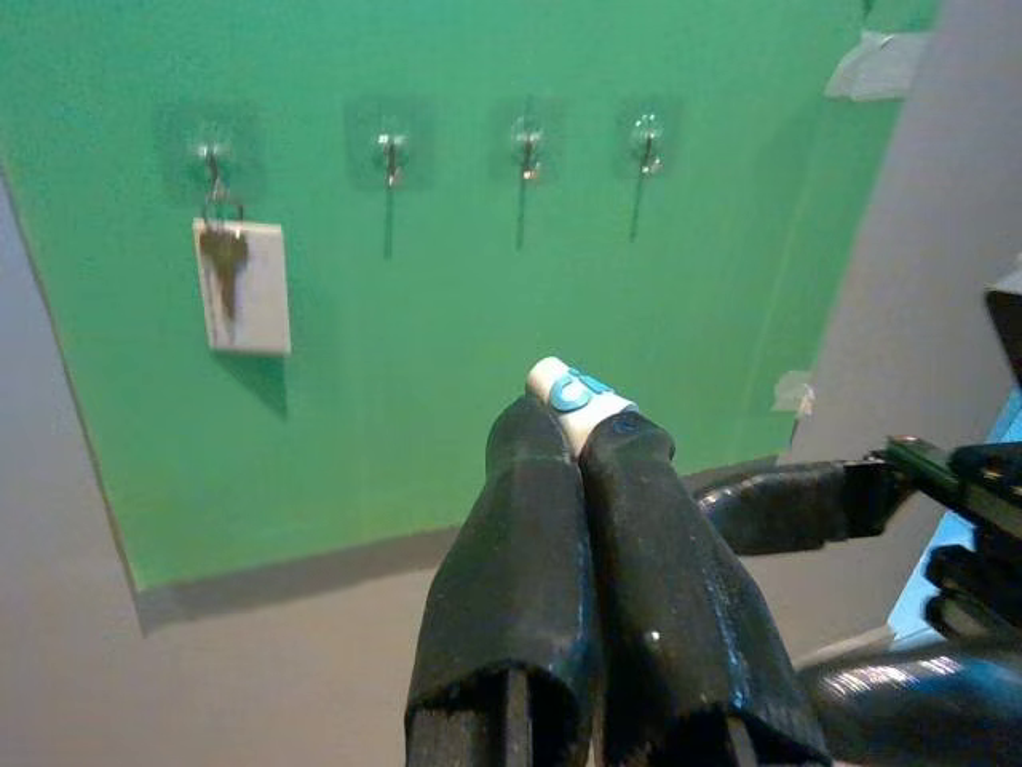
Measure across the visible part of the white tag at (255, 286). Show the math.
Physical size ≈ 4.8 cm
Edge pixels: (200, 290), (286, 284)
Size in the image = √((286 − 200)² + (290 − 284)²) = 86 px
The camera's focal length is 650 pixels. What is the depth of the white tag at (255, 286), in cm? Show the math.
Distance from the camera = focal length × physical size / size in the image = 650 × 4.8 / 86 = 36.3 cm
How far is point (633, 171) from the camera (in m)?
0.462
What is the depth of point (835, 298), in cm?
62.1
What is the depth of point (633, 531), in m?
0.066
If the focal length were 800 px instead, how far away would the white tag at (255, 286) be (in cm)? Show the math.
Distance from the camera = focal length × physical size / size in the image = 800 × 4.8 / 86 = 44.7 cm
